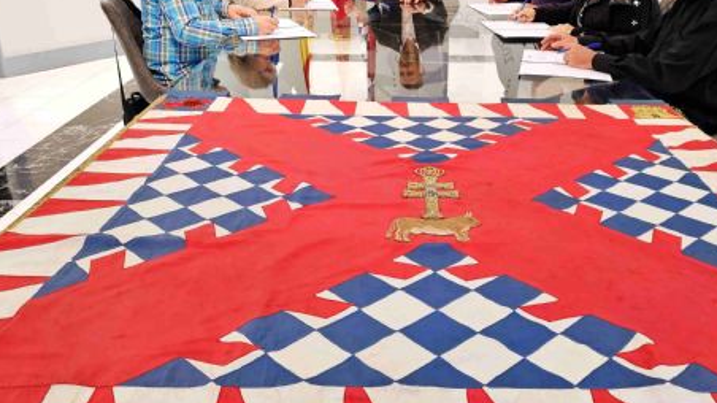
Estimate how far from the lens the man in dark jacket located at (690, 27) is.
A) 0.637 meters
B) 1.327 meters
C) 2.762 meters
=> C) 2.762 meters
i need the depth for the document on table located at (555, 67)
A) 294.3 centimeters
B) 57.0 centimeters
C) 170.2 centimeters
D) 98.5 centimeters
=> A) 294.3 centimeters
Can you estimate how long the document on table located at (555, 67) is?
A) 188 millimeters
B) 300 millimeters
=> B) 300 millimeters
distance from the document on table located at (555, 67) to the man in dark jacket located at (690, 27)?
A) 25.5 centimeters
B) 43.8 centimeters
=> B) 43.8 centimeters
